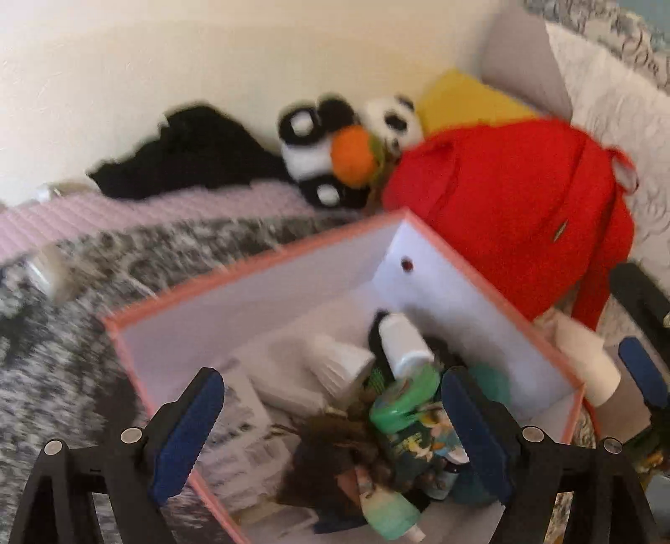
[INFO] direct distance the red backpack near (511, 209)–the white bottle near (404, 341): 0.30 metres.
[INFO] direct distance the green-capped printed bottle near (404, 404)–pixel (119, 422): 0.31 metres.
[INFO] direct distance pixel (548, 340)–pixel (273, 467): 0.52 metres.
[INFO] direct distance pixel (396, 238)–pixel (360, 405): 0.24 metres.
